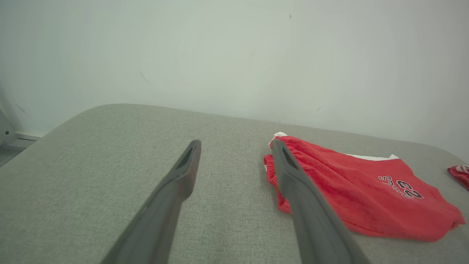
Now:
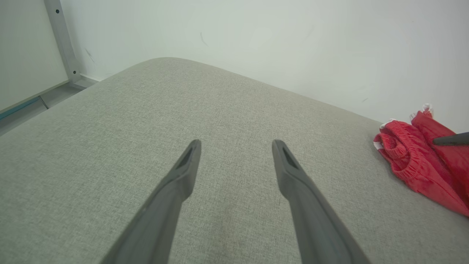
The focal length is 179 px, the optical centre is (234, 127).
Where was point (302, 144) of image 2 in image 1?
[247, 194]
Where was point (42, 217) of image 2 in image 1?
out of view
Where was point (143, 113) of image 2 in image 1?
[54, 199]
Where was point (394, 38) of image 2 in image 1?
[329, 53]
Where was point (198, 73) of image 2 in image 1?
[134, 123]
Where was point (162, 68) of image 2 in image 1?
[90, 125]
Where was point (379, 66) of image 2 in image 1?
[322, 80]
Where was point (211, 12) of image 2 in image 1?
[148, 51]
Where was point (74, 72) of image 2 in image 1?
[6, 132]
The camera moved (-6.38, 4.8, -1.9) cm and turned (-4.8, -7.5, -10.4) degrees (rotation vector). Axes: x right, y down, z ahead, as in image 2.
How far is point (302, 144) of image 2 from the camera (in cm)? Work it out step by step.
Match in image 1: (247, 194)
Lens distortion: small
With the camera's turn undone = (247, 194) rotated by (4.8, 7.5, 10.4) degrees = (259, 182)
Parallax in x = 259 - 302 = -43 px
Pixels from centre = 259 - 234 = 25 px
Depth = (focal length * move right - pixels from centre * move ahead) / parallax = (179 * (-6.38) - 25 * (-1.9)) / (-43) = (-1142.02 - (-47.5)) / (-43) = -1094.52 / (-43) = 25.5 cm
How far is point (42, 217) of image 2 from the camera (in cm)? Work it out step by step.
Match in image 1: out of view, so can't triangulate
Estimated depth ~ 13.2 cm
